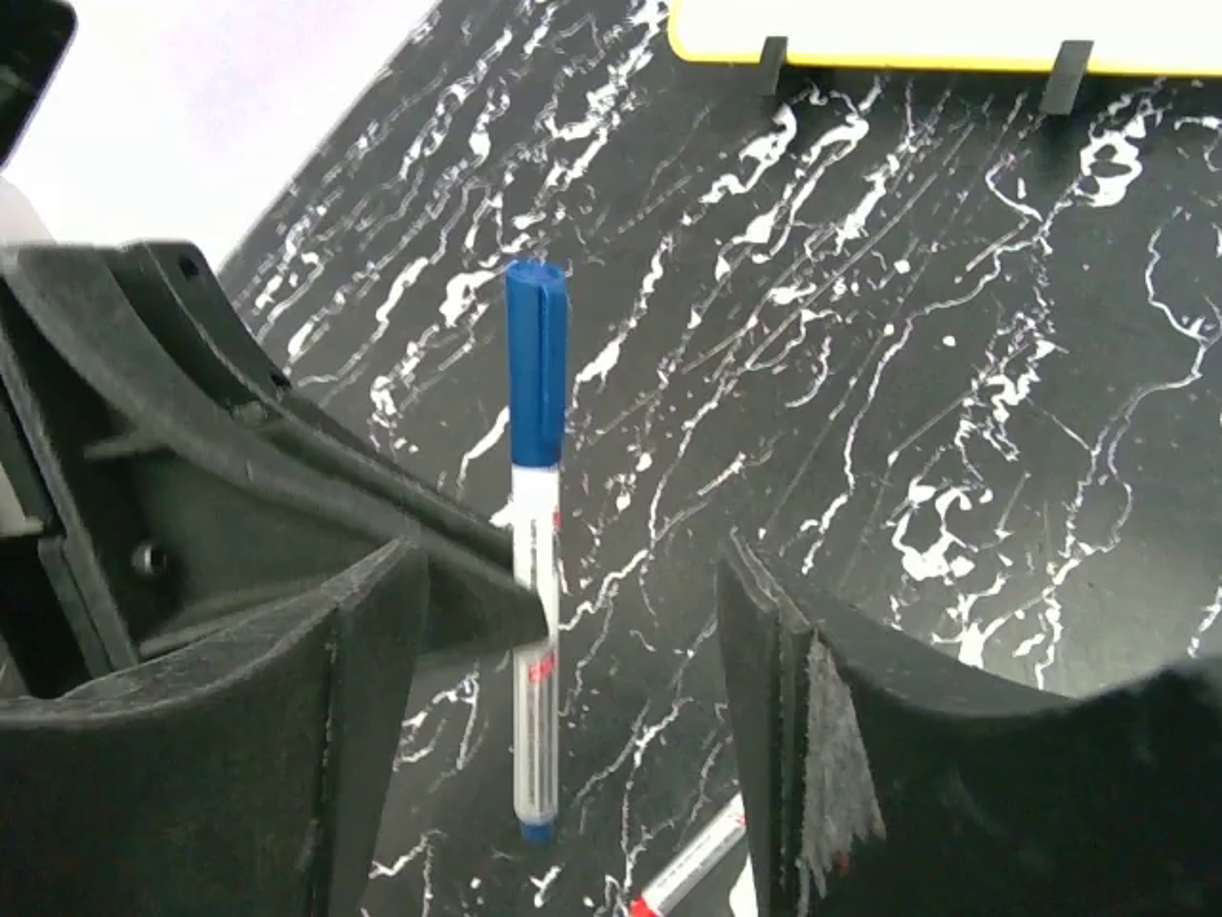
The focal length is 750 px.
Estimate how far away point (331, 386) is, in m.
0.48
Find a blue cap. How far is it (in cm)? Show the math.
Pixel: (537, 297)
Edge pixels: (508, 363), (564, 363)
Apparent size = 564 − 508 = 56 px
True size ≈ 1.1 cm
Depth = focal length × true size / apparent size = 750 × 1.1 / 56 = 14.7 cm
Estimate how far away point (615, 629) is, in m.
0.33
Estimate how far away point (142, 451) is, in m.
0.14
